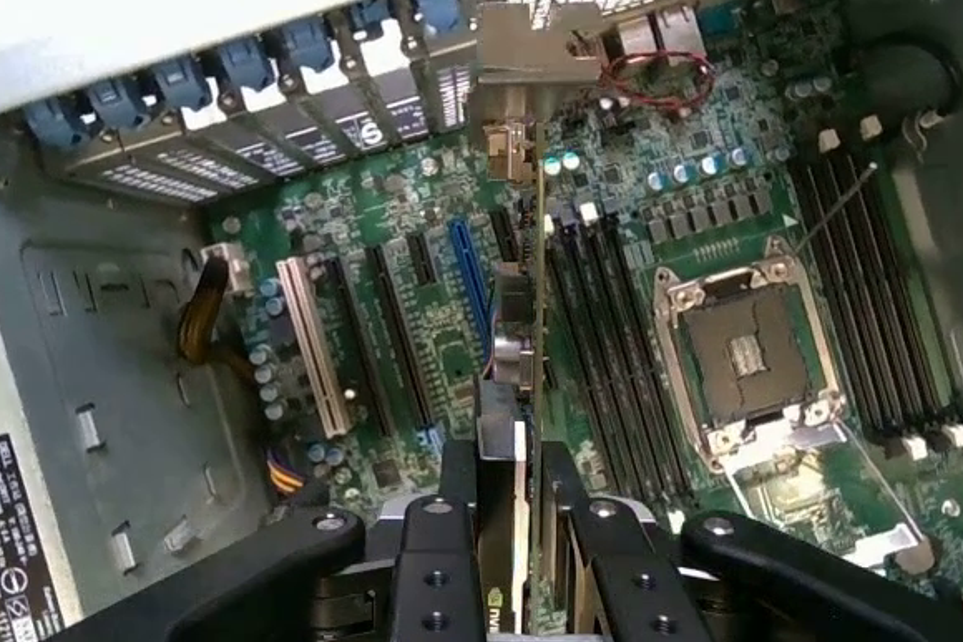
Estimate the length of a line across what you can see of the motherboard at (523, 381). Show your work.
Actual span ≈ 31.8 cm
Edge pixels: (267, 449), (922, 277)
Apparent span = √((922 − 267)² + (449 − 277)²) = 677 px
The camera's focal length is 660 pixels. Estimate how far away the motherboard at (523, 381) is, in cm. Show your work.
Distance from the camera = focal length × actual span / apparent span = 660 × 31.8 / 677 = 31.0 cm
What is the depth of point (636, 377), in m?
0.309
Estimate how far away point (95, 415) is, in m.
0.203
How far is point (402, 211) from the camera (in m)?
0.316
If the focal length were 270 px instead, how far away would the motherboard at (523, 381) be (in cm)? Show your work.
Distance from the camera = focal length × actual span / apparent span = 270 × 31.8 / 677 = 12.7 cm
